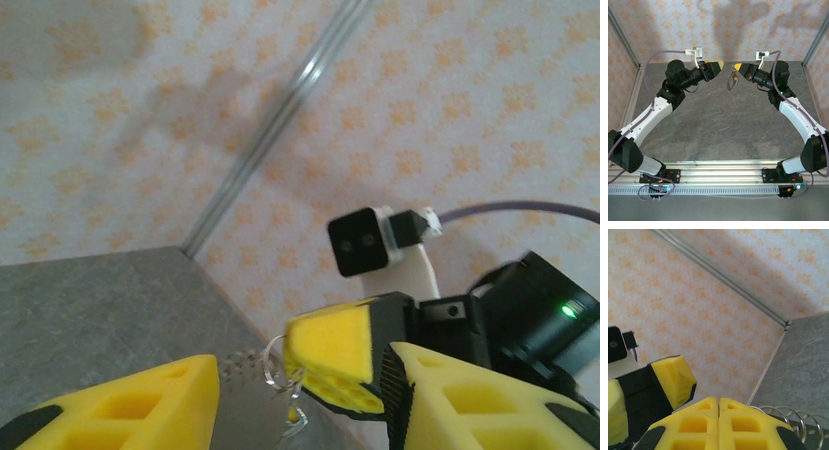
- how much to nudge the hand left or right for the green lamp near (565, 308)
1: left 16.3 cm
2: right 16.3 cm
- 2
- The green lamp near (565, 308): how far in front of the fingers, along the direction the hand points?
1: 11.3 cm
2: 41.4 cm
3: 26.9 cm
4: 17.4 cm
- 1
